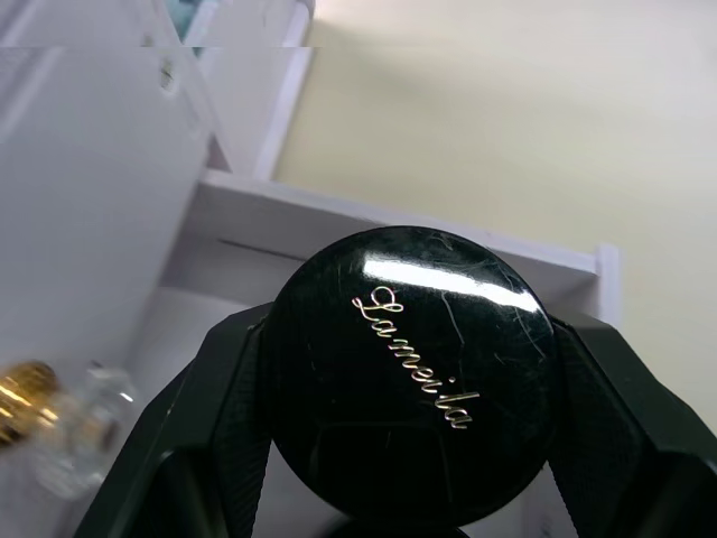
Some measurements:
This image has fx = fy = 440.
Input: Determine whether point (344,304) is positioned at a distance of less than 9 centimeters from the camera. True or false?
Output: True.
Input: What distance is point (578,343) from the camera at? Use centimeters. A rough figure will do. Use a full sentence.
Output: Along the camera's viewing axis, point (578,343) is 7 centimeters out.
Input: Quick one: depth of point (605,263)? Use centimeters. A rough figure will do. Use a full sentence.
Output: The distance from the camera to point (605,263) is 11 centimeters.
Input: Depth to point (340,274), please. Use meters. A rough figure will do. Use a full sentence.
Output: The camera is separated from point (340,274) by 0.07 meters.
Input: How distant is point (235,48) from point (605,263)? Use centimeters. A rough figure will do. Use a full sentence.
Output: Between point (605,263) and point (235,48), the distance is 13 centimeters.
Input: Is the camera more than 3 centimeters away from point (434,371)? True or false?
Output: True.
